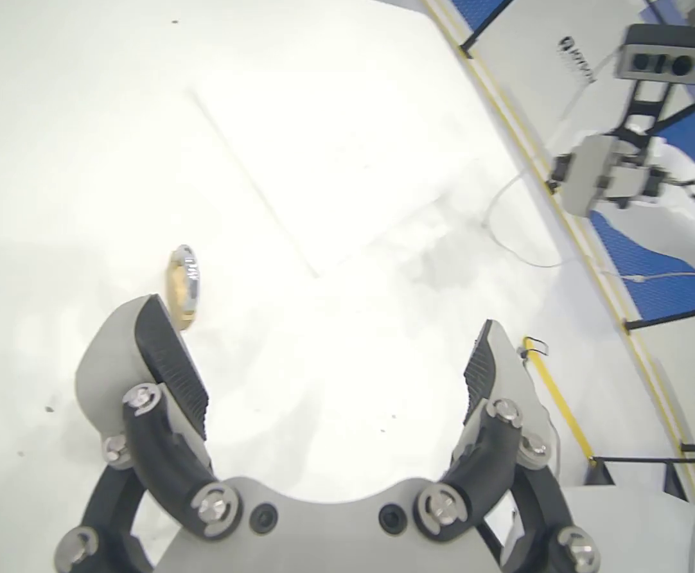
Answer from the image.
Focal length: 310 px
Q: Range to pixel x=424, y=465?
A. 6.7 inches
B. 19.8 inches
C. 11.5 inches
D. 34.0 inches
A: C.
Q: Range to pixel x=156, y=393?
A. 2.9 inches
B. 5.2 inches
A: A.
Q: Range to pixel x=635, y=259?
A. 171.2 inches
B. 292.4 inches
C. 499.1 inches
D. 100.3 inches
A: D.
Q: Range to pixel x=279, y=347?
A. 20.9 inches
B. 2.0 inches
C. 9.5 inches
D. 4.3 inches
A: C.
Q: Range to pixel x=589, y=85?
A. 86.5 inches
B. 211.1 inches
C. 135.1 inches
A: A.
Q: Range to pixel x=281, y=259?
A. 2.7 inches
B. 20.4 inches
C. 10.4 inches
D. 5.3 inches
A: C.
